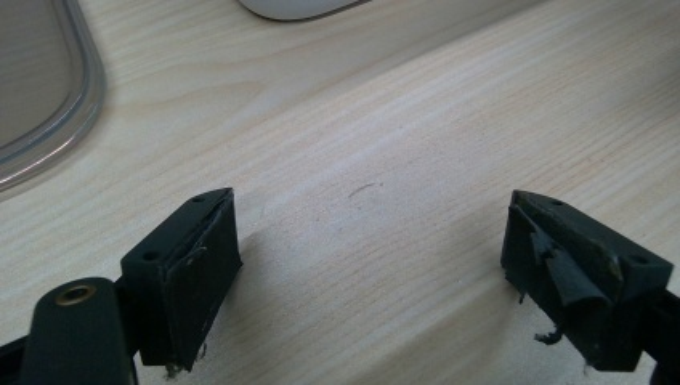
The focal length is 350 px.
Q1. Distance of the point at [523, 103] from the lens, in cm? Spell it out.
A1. thirteen centimetres

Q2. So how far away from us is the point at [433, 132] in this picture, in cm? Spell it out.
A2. twelve centimetres

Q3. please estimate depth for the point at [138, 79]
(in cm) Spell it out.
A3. fourteen centimetres

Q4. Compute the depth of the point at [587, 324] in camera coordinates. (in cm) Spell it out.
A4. six centimetres

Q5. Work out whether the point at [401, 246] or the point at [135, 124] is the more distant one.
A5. the point at [135, 124]

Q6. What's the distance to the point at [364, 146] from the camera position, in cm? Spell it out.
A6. twelve centimetres

